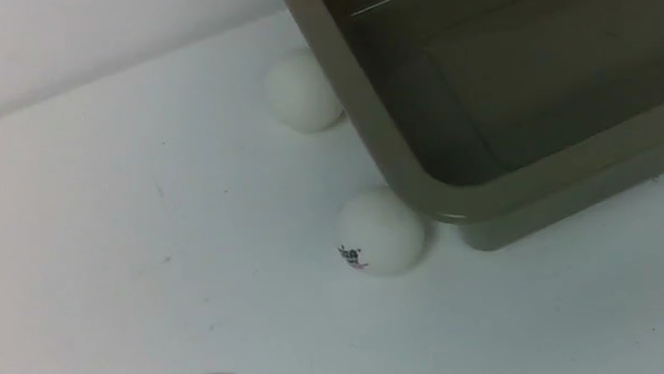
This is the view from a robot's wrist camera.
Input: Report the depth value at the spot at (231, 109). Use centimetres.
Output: 52.6 cm
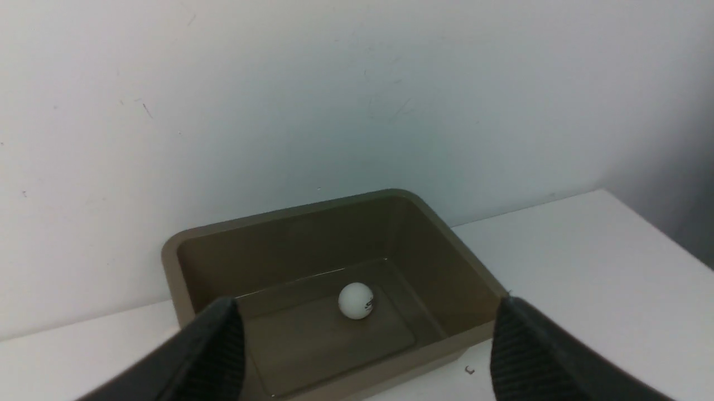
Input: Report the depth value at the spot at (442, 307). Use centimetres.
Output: 58.4 cm
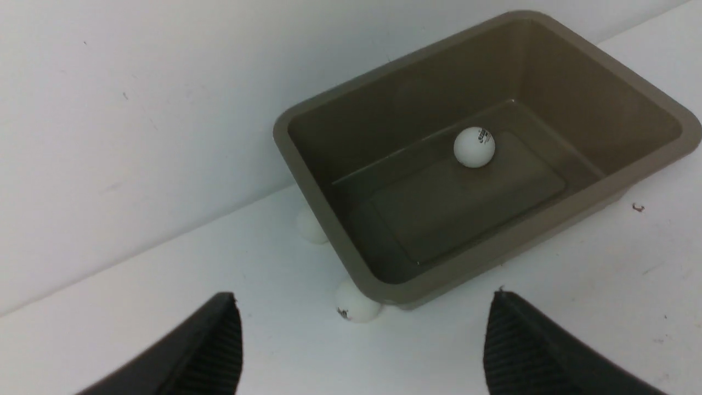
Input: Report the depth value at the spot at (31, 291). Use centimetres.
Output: 48.3 cm
